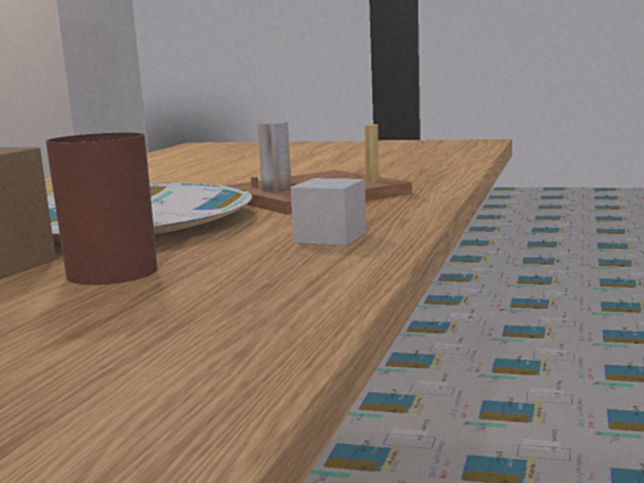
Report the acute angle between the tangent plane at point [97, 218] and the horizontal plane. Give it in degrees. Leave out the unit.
89
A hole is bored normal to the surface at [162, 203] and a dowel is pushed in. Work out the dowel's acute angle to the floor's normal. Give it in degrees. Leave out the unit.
9
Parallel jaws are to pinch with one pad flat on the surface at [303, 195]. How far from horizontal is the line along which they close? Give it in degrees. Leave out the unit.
0
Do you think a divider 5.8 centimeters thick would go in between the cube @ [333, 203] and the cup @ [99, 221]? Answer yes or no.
Yes
